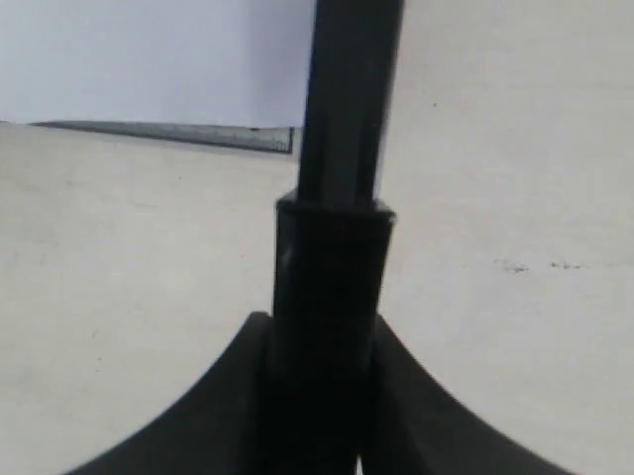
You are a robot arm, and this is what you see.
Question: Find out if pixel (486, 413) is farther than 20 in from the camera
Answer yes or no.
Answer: no

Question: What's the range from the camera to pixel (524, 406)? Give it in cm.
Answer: 19.0 cm

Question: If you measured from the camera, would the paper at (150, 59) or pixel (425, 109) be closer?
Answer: the paper at (150, 59)

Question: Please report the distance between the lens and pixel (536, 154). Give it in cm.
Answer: 16.1 cm

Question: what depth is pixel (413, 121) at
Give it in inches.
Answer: 6.4 in

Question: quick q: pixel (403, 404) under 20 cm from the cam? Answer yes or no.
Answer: yes

